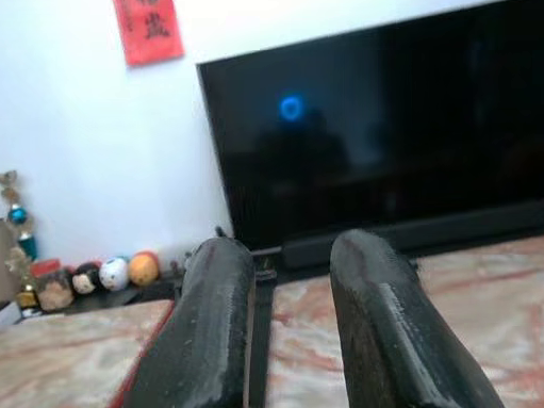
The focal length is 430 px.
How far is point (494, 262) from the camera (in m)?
0.726
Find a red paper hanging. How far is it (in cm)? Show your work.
Pixel: (147, 20)
Opposite edges: (118, 26), (176, 13)
Size in the image = √((176 − 118)² + (26 − 13)²) = 59 px
Actual size ≈ 19.8 cm
Depth = focal length × actual size ÷ size in the image = 430 × 19.8 ÷ 59 = 144.3 cm
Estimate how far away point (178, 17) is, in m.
1.404
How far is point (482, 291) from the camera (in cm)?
63.0
